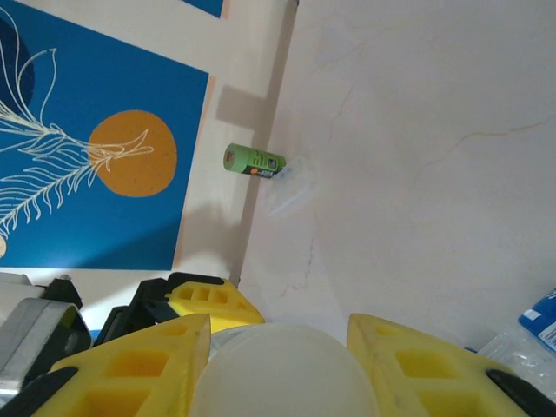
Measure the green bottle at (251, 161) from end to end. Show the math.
Real span ≈ 10.9 cm
Edges: (224, 155), (282, 169)
Span in pixels = √((282 - 224)² + (169 - 155)²) = 60 px
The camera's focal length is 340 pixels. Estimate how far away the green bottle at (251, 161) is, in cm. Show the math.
Distance from the camera = focal length · real span / span in pixels = 340 · 10.9 / 60 = 61.8 cm
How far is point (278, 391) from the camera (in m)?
0.071
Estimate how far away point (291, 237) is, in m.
0.607
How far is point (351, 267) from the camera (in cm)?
48.8
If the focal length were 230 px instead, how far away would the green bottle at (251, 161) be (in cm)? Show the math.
Distance from the camera = focal length · real span / span in pixels = 230 · 10.9 / 60 = 41.8 cm
